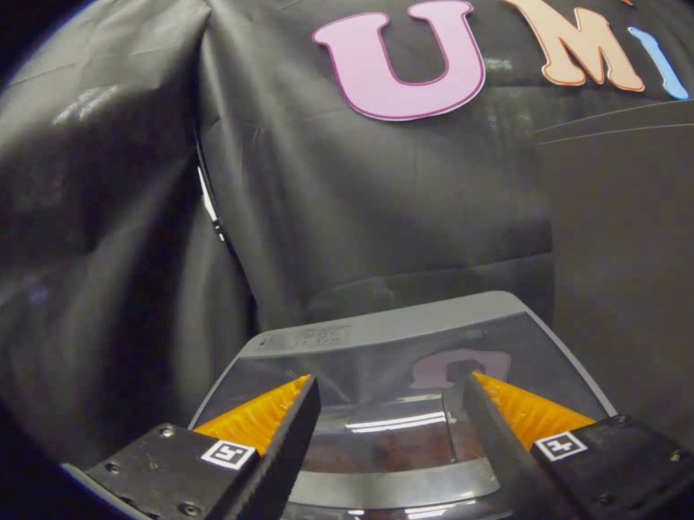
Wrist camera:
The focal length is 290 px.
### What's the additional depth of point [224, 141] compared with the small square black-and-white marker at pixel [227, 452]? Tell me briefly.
0.396 m more distance.

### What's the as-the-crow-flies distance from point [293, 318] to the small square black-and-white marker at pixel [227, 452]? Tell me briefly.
0.479 m

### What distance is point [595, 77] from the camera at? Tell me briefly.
Somewhere near 0.325 m.

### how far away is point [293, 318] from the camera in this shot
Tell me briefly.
It's 0.538 m away.

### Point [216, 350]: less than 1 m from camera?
yes

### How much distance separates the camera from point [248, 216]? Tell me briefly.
The depth is 0.492 m.

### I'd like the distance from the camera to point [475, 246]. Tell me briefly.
The depth is 0.482 m.

